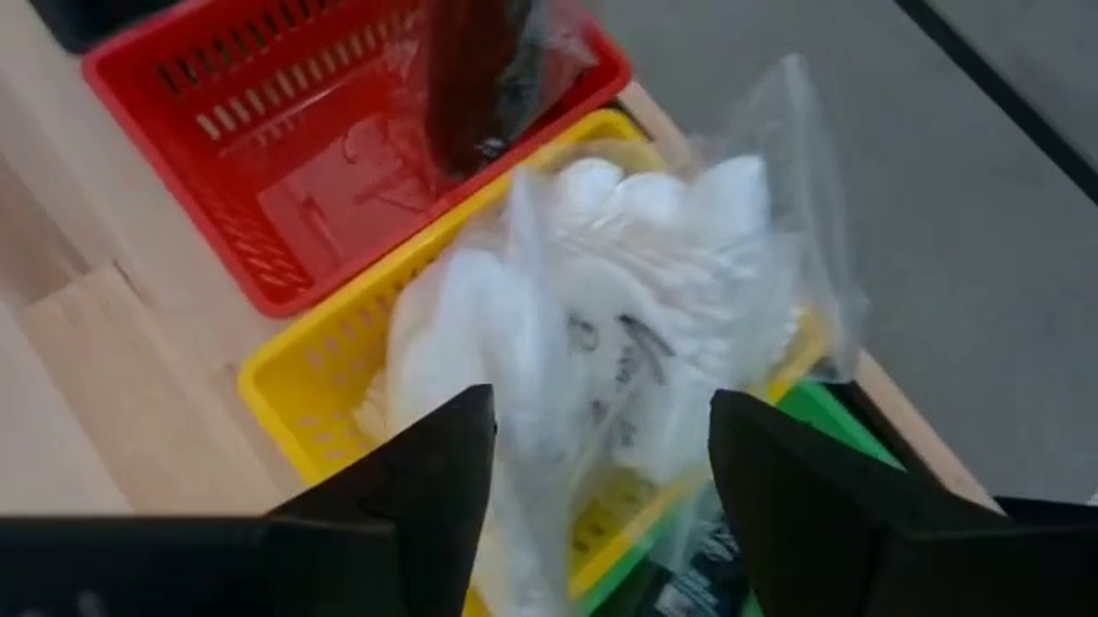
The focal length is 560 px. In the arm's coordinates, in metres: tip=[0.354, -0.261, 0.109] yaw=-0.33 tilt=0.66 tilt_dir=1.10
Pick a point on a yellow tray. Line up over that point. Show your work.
Yellow tray: pixel (326, 386)
Where the gripper would land: (573, 424)
Error right in the image ~ -0.075 m
Error up in the image ~ 0.016 m
Image right, in the arm's axes = (cos(yaw), sin(yaw)) = (cos(-0.33), sin(-0.33)) = (0.946, -0.324)
Image up, in the arm's axes = (-sin(yaw), cos(yaw)) = (0.324, 0.946)
Move = error right * image right + error up * image up = -0.075 * (0.946, -0.324) + 0.016 * (0.324, 0.946) = (-0.066, 0.039) m
New position = tip + move = (0.354, -0.261) + (-0.066, 0.039) = (0.288, -0.222) m
Length of the move = sqrt((-0.066)**2 + 0.039**2) = 0.077 m
Lined up before the move (within 0.02 m)? 0.077 >= 0.02, so no
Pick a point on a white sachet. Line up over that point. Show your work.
White sachet: pixel (599, 317)
Where the gripper would land: (573, 424)
Error right in the image ~ 0.006 m
Error up in the image ~ 0.028 m
Image right, in the arm's axes = (cos(yaw), sin(yaw)) = (cos(-0.33), sin(-0.33)) = (0.946, -0.324)
Image up, in the arm's axes = (-sin(yaw), cos(yaw)) = (0.324, 0.946)
Move = error right * image right + error up * image up = 0.006 * (0.946, -0.324) + 0.028 * (0.324, 0.946) = (0.015, 0.025) m
New position = tip + move = (0.354, -0.261) + (0.015, 0.025) = (0.369, -0.236) m
Length of the move = sqrt(0.015**2 + 0.025**2) = 0.029 m
Lined up before the move (within 0.02 m)? 0.029 >= 0.02, so no
